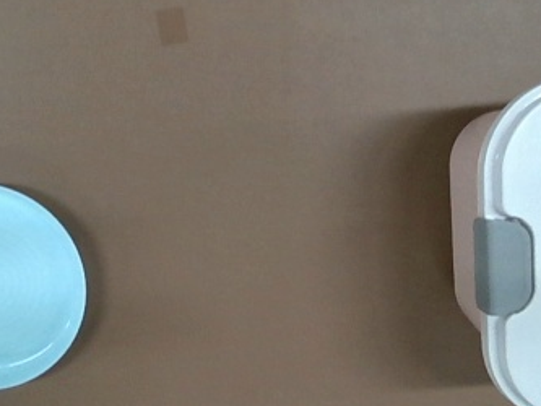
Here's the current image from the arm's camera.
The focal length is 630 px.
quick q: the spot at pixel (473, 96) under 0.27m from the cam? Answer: No
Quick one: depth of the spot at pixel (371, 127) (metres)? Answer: 0.554m
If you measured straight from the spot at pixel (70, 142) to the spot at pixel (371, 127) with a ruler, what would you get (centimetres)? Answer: 26.2cm
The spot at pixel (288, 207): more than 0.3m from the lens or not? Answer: Yes
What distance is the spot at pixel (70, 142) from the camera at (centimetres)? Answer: 53.8cm
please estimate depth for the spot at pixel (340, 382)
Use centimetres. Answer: 58.6cm
